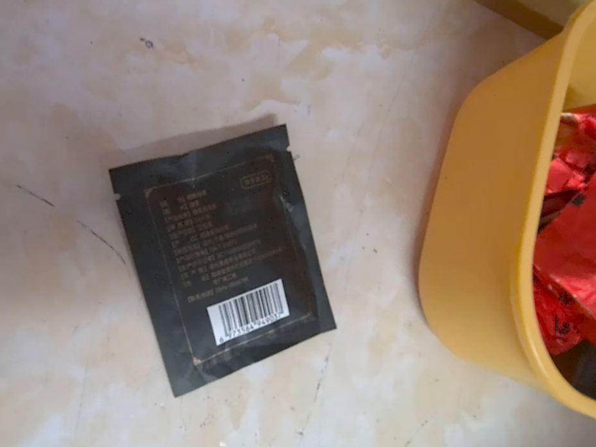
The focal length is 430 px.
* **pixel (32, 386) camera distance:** 13.8cm
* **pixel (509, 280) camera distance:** 17.6cm
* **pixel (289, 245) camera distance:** 19.1cm
